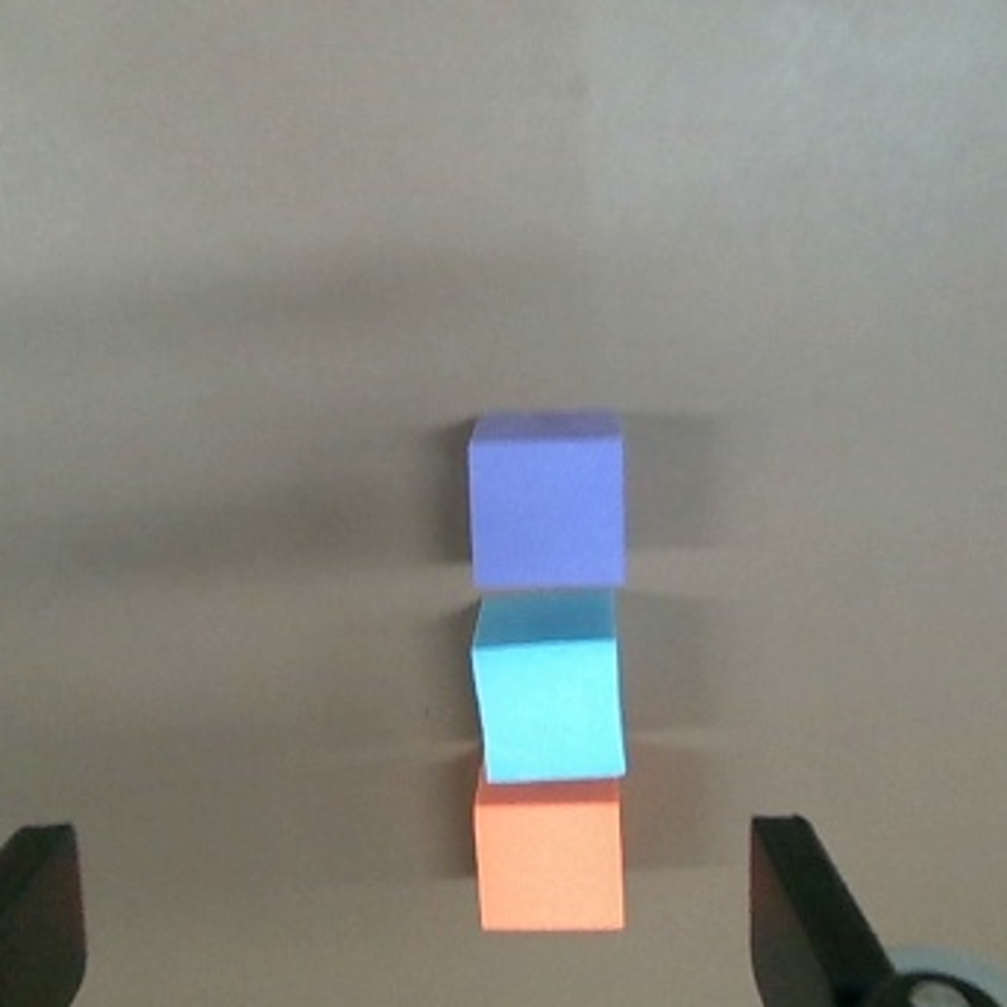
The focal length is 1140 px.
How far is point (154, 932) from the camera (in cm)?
57.5
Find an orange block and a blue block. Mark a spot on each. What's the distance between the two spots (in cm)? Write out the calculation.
Orange block: pixel (547, 832), depth: about 47.8 cm
Blue block: pixel (547, 662), depth: about 46.6 cm
Offset across the image: about 7.5 cm
Depth offset = 47.8 - 46.6 = 1.2 cm
Total distance = sqrt(offset across the image^2 + depth offset^2) = sqrt(7.5^2 + 1.2^2) = 7.6 cm
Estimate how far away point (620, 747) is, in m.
0.471
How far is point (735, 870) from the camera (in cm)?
54.3
